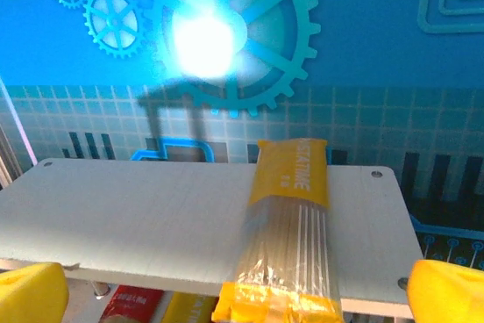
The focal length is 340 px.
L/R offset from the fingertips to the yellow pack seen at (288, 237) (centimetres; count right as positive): 4.6
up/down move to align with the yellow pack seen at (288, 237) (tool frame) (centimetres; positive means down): 12.0
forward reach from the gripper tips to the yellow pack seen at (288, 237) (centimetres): 15.9
